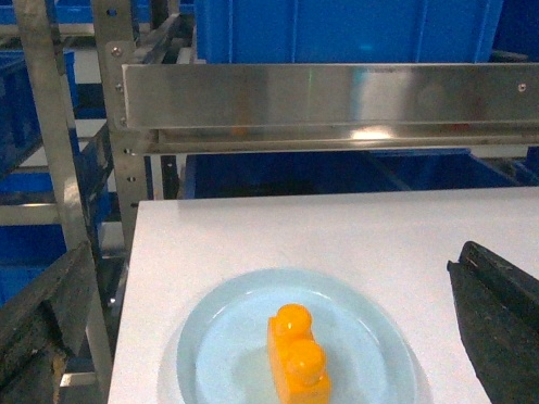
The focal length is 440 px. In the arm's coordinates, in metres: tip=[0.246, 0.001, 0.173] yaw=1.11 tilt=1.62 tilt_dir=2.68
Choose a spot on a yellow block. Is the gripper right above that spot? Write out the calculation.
Yellow block: pixel (298, 375)
Spot straight below the gripper: below the image
Offset right in the image ≈ 0.036 m
Offset up in the image ≈ 0.114 m
Image right, in the arm's axes = (cos(yaw), sin(yaw)) = (cos(1.11), sin(1.11)) = (0.445, 0.896)
Image up, in the arm's axes = (-sin(yaw), cos(yaw)) = (-0.896, 0.445)
Move = offset right × image right + offset up × image up = 0.036 × (0.445, 0.896) + 0.114 × (-0.896, 0.445) = (-0.086, 0.083) m
New position = tip + move = (0.246, 0.001) + (-0.086, 0.083) = (0.160, 0.084) m
Length of the move = √((-0.086)² + 0.083²) = 0.120 m
Lined up (within 0.02 m)? 0.120 ≥ 0.02, so no
